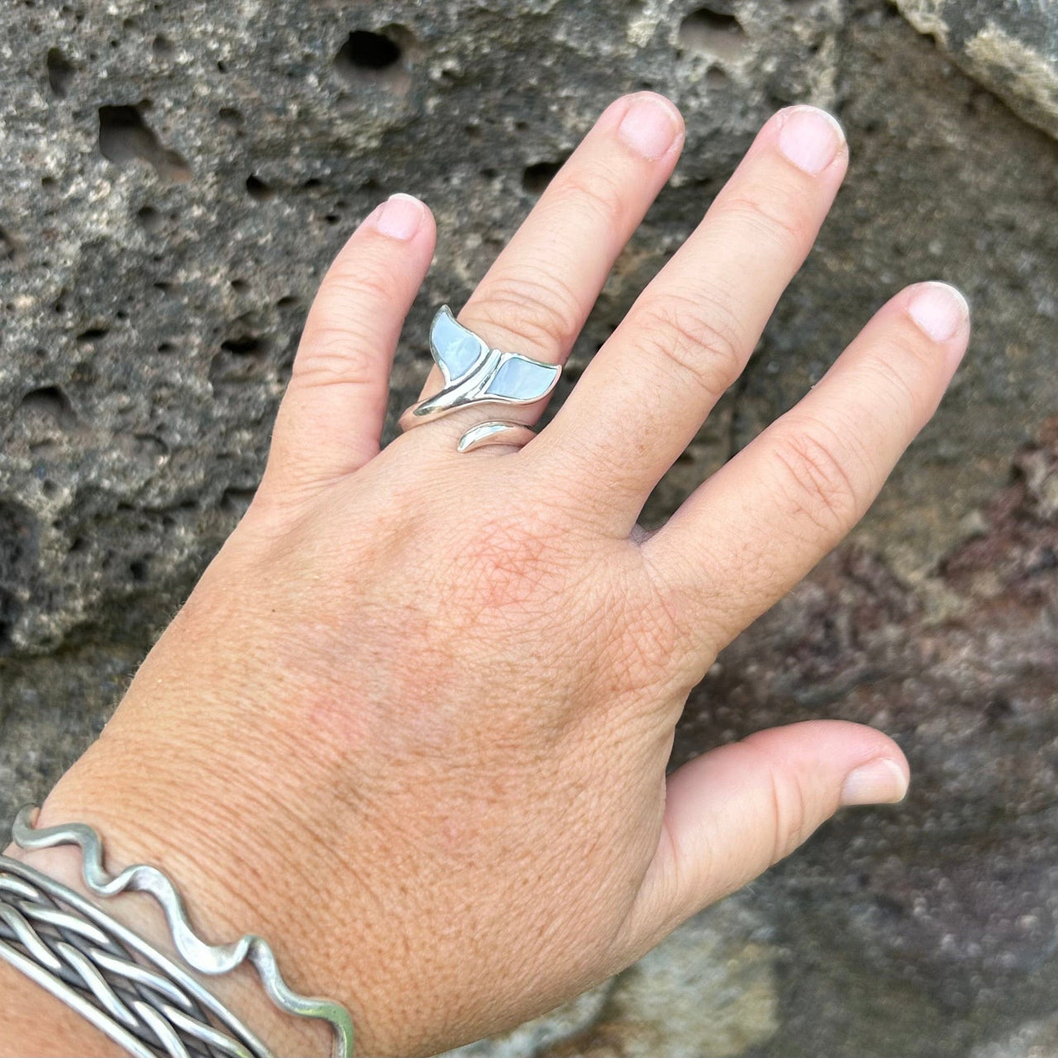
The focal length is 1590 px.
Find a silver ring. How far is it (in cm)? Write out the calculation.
Position in the image: (480, 383)
Opposite edges: (430, 350), (533, 402)
Size in pixels = √((533 − 430)² + (402 − 350)²) = 115 px
True size ≈ 1.9 cm
Distance = focal length × true size ÷ size in pixels = 1590 × 1.9 ÷ 115 = 26.3 cm
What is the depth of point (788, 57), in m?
0.276
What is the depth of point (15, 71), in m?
0.259
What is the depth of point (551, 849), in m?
0.244
